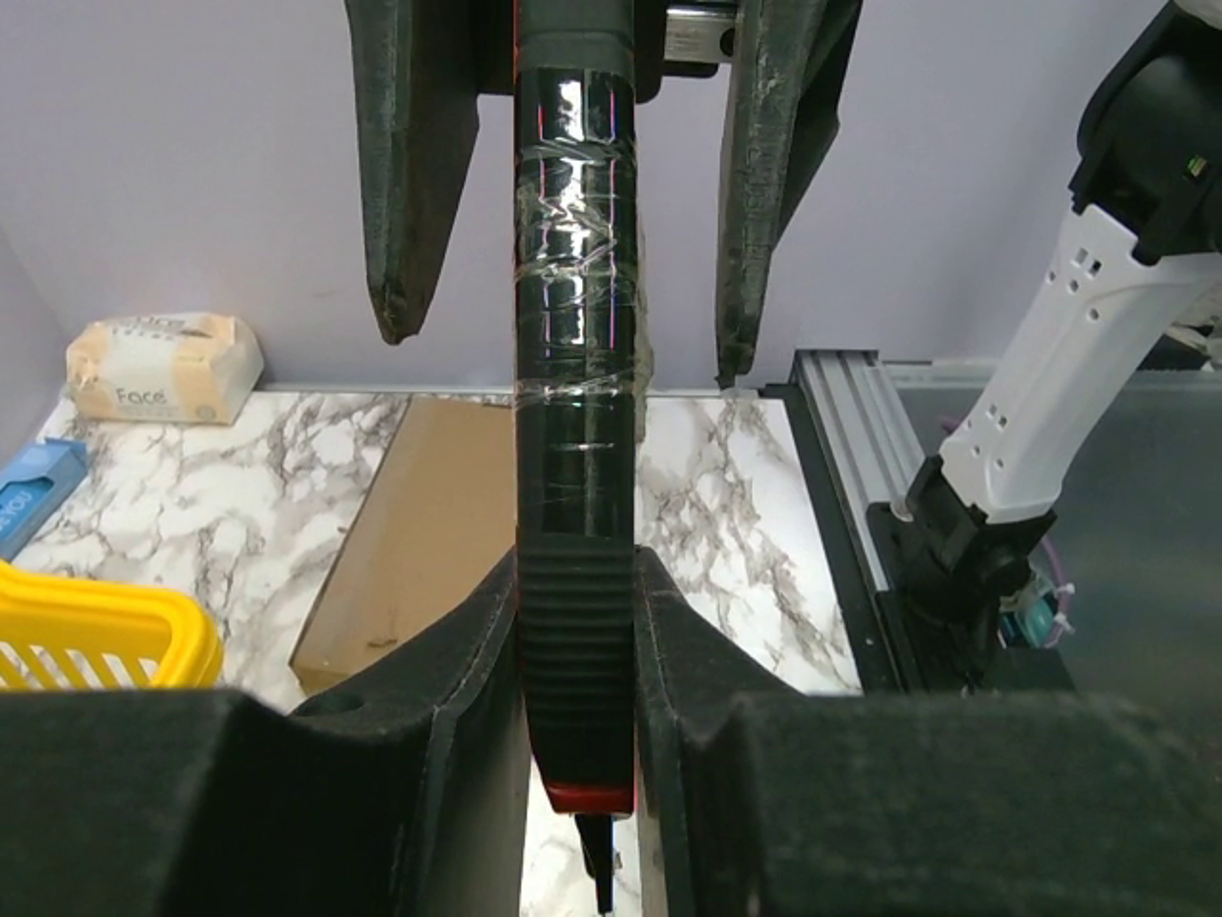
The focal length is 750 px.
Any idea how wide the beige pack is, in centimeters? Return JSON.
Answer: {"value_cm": 9.8}
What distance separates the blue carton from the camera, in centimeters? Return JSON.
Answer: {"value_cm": 61.1}
